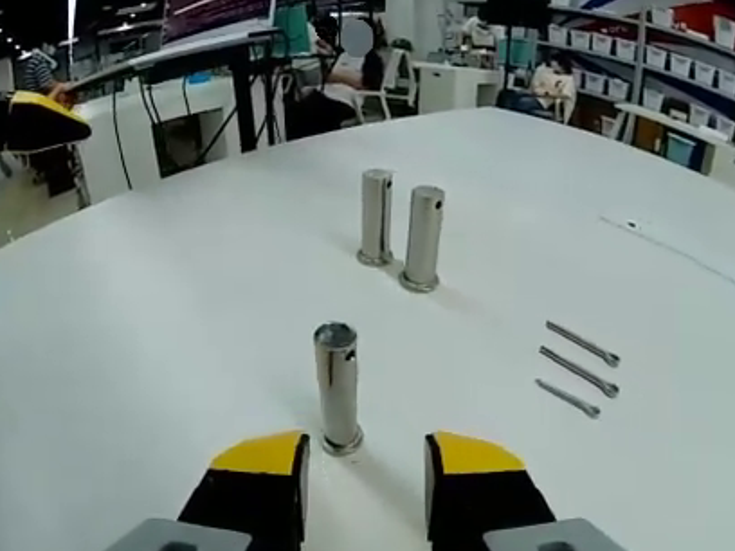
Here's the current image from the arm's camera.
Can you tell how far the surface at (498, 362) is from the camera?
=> 192 mm
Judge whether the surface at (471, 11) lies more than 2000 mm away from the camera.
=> yes
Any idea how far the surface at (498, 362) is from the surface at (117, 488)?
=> 195 mm
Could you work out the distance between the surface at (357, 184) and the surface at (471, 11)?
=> 5558 mm
